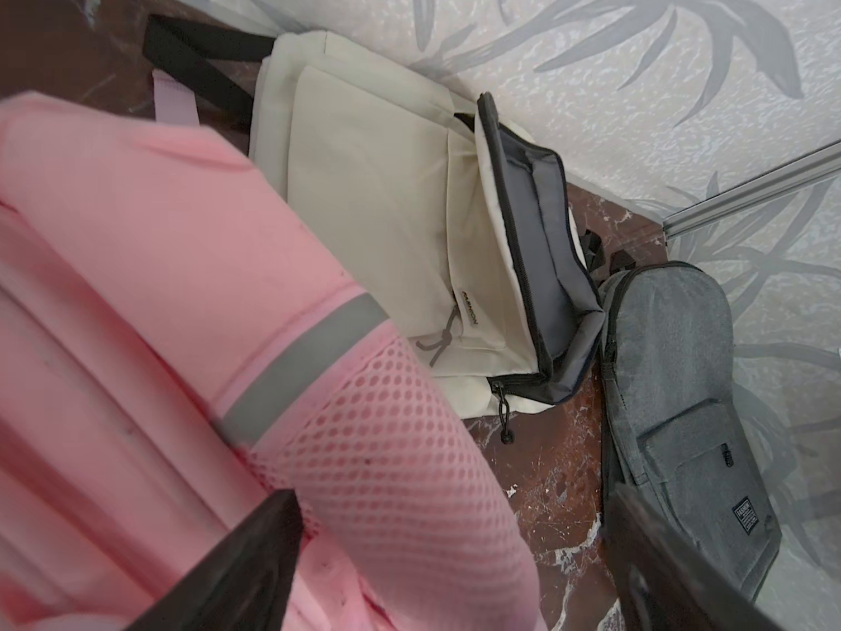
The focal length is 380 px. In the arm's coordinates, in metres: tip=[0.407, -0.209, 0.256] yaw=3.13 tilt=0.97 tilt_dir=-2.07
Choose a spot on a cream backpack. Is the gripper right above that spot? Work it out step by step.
Cream backpack: at (383, 222)
Where the gripper would land: (289, 466)
Error right in the image ≈ 0.056 m
Error up in the image ≈ 0.190 m
Image right, in the arm's axes = (cos(yaw), sin(yaw)) = (cos(3.13), sin(3.13)) = (-1.000, 0.012)
Image up, in the arm's axes = (-sin(yaw), cos(yaw)) = (-0.012, -1.000)
Move = error right × image right + error up × image up = 0.056 × (-1.000, 0.012) + 0.190 × (-0.012, -1.000) = (-0.058, -0.189) m
Target = tip + move = (0.407, -0.209) + (-0.058, -0.189) = (0.349, -0.398) m
Length of the move = √((-0.058)² + (-0.189)²) = 0.198 m
Lined up (within 0.02 m)? 0.198 ≥ 0.02, so no
